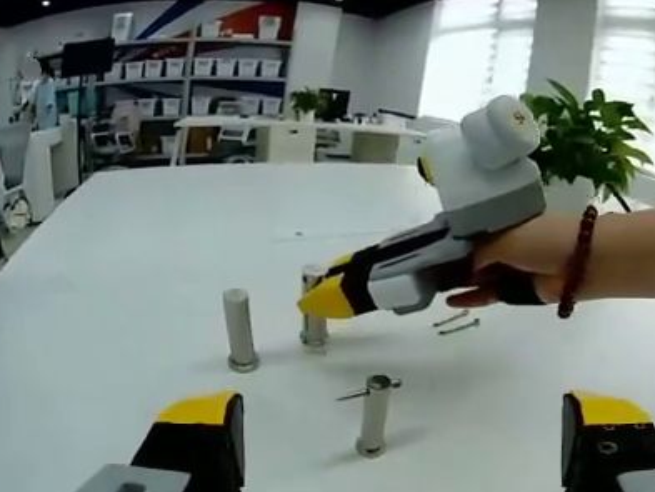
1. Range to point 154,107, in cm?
438.9
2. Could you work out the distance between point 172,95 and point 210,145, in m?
1.032
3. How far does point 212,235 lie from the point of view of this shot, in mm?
512
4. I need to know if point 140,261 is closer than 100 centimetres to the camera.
yes
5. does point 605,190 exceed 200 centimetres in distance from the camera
no
